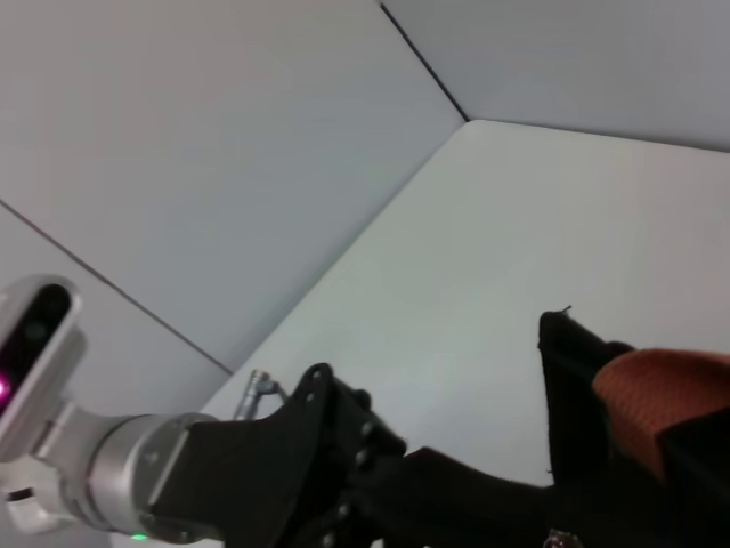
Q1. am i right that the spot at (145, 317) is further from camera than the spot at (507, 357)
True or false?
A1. True

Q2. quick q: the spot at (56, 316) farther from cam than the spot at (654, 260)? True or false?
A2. False

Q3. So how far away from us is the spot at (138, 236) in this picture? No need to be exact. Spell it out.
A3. Seventy-one centimetres

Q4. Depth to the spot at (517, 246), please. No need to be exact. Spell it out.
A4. Sixty-one centimetres

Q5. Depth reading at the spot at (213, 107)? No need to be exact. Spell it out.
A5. Seventy centimetres

